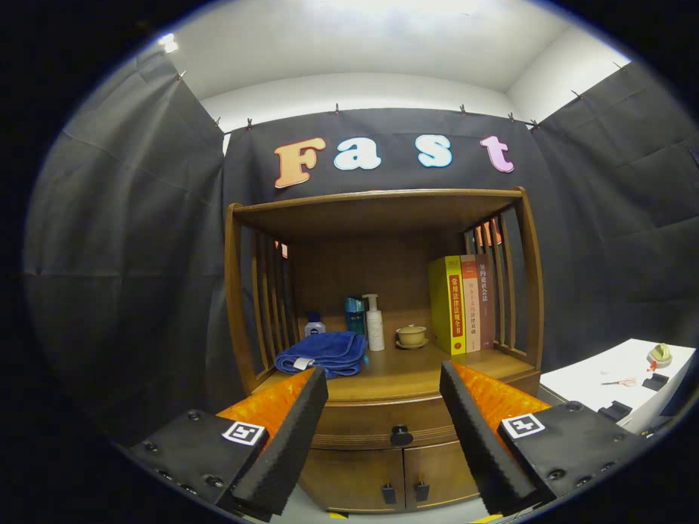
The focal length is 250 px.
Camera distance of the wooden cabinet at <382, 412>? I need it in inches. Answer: 13.1 inches
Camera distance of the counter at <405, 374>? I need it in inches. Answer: 17.3 inches
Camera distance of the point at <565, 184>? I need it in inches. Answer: 41.1 inches
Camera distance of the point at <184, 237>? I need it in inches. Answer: 33.6 inches
